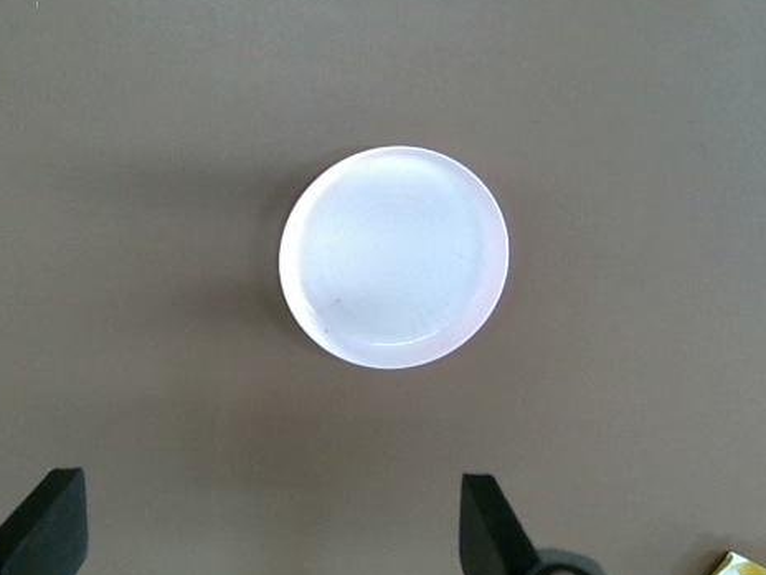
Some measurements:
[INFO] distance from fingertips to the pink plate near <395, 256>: 14.8 in
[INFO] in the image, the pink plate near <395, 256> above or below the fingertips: above
